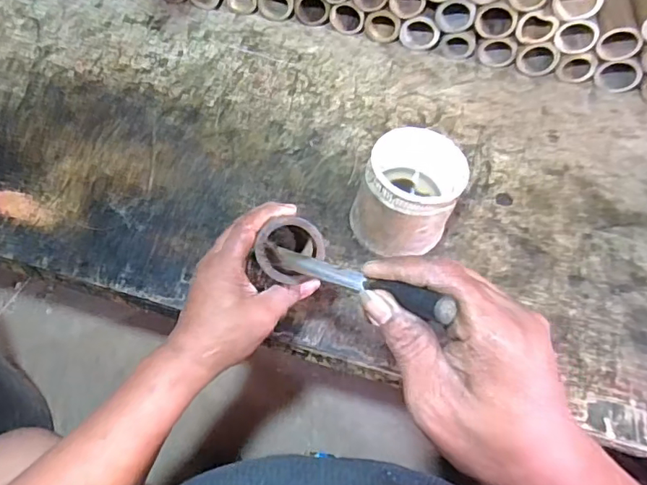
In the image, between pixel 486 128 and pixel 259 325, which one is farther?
pixel 486 128

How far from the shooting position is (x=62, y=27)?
2.542 feet

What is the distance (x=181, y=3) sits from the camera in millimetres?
820

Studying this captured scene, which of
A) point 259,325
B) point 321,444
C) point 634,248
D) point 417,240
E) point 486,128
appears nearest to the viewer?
point 259,325

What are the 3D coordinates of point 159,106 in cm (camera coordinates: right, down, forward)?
(-23.3, -19.3, 70.0)

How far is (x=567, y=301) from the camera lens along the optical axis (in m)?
0.605

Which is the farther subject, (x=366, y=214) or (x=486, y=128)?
(x=486, y=128)

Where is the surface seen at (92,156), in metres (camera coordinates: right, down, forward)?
(-0.307, -0.114, 0.652)

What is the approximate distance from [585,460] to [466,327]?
0.087 metres

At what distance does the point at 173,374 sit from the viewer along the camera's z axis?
39.8cm

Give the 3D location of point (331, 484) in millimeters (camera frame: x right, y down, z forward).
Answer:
(3, 157, 356)

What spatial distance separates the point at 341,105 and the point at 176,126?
23.5 cm

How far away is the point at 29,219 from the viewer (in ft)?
1.972

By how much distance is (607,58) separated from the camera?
0.769m

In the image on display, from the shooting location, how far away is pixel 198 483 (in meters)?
0.375

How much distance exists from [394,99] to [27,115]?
52.2 cm

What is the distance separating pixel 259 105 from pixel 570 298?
452 millimetres

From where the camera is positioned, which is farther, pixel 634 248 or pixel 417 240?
pixel 634 248

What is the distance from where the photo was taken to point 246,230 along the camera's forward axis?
1.349ft

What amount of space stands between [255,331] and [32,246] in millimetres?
338

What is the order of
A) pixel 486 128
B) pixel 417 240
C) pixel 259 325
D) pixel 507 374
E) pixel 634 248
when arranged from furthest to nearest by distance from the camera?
pixel 486 128 > pixel 634 248 > pixel 417 240 > pixel 259 325 > pixel 507 374

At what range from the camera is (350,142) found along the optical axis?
27.36 inches

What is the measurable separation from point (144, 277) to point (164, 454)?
511mm
